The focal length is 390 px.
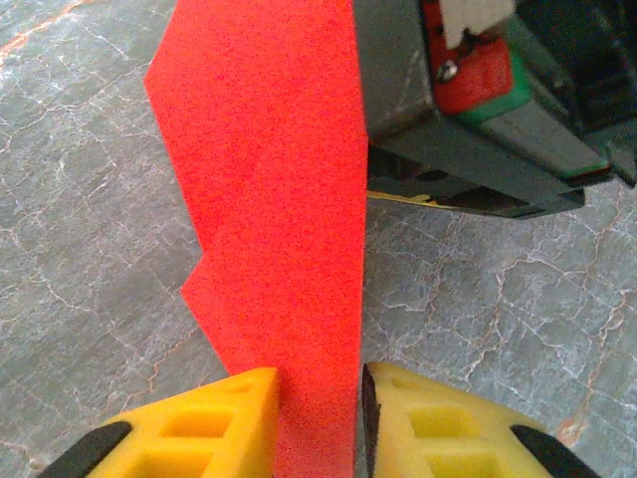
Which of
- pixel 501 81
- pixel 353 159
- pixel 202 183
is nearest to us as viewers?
pixel 501 81

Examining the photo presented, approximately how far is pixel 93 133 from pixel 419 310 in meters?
0.144

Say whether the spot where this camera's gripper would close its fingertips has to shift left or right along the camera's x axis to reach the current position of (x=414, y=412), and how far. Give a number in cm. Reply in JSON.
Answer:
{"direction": "right", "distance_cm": 1.7}

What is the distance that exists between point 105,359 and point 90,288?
0.083 ft

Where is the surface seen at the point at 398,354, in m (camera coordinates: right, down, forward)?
(0.027, 0.037, 0.126)

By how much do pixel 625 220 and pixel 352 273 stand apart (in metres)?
0.129

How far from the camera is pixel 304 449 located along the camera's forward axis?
4.06 inches

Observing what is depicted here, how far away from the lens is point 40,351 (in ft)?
0.404

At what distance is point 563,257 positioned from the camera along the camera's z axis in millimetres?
142

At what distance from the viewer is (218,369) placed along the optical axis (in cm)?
12.3

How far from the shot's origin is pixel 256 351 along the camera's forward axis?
109 millimetres

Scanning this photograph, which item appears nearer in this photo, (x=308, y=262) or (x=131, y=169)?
(x=308, y=262)

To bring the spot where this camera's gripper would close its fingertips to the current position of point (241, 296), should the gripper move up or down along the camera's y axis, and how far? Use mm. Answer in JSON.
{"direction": "up", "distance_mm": 19}

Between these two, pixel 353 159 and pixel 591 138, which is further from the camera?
pixel 353 159

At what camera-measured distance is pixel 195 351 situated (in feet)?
0.409

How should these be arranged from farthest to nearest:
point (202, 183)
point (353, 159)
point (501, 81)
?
point (202, 183) → point (353, 159) → point (501, 81)

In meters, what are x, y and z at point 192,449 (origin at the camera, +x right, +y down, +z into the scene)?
(-0.018, 0.031, 0.058)

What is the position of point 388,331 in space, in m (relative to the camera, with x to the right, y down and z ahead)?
(0.025, 0.030, 0.129)

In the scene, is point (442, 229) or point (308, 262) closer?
point (308, 262)

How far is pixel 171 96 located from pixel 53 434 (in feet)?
0.402

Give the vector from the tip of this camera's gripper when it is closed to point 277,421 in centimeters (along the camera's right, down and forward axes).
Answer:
(-1.0, 0.9, 0.0)

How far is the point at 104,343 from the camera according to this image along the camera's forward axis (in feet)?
0.409

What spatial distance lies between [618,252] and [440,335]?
0.254 feet

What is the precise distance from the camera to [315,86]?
0.276 ft

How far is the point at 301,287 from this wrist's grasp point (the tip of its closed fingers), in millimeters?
24

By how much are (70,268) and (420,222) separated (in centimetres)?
12.6

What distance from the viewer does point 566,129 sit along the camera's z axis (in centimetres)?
4.8
